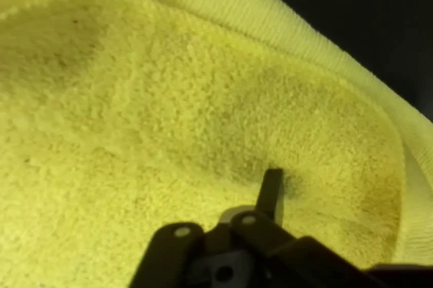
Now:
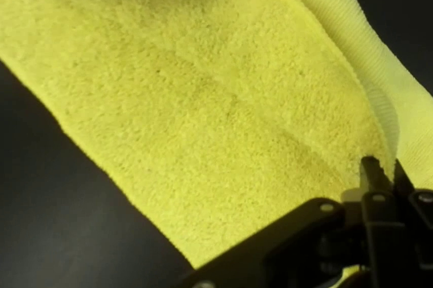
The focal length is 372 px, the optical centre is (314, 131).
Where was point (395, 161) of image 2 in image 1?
moved
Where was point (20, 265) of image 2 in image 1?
out of view
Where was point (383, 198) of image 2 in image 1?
on the gripper
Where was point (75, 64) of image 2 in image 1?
out of view
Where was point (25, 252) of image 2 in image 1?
out of view
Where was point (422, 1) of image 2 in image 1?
[382, 66]
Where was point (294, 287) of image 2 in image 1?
on the gripper
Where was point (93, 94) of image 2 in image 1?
out of view
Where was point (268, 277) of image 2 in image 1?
on the gripper
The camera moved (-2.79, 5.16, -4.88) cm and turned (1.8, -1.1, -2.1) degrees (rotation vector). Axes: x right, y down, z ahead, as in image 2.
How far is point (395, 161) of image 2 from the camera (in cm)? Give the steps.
Same point in image 1: it moved, so can't triangulate
Estimated depth ≈ 16.3 cm
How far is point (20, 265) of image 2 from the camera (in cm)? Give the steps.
Same point in image 1: out of view, so can't triangulate
Estimated depth ≈ 21.5 cm
